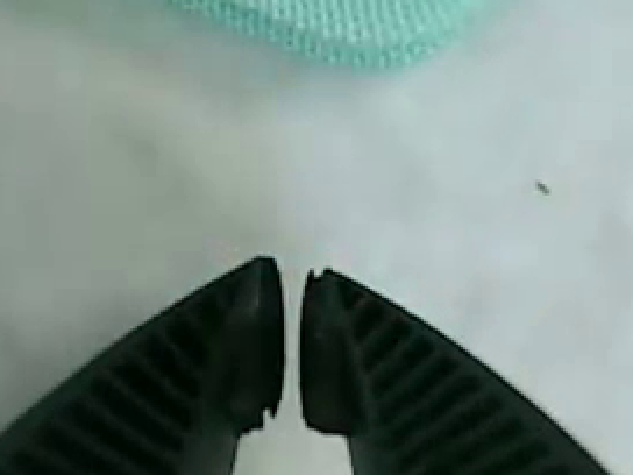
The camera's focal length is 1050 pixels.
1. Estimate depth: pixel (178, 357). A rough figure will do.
Its depth is about 12 centimetres.
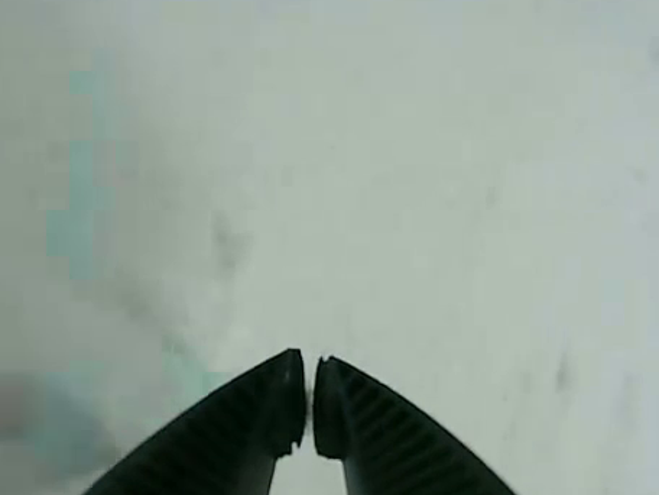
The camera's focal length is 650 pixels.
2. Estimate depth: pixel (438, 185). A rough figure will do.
Its depth is about 22 centimetres.
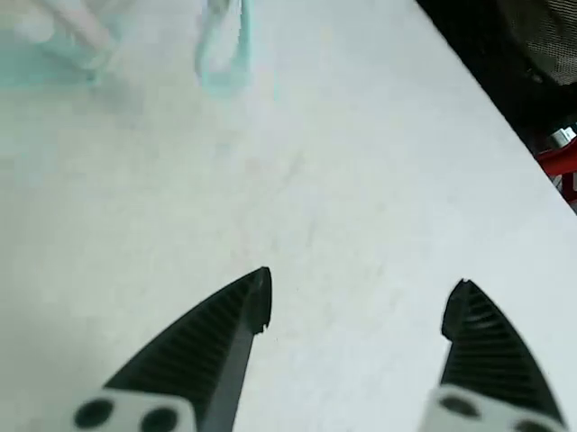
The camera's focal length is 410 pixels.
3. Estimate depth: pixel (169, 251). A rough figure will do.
Its depth is about 30 centimetres.
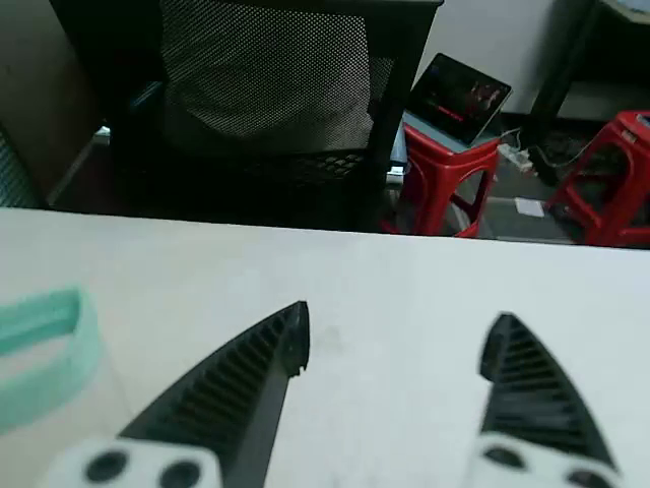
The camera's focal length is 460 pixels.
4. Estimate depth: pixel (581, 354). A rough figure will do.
Its depth is about 38 centimetres.
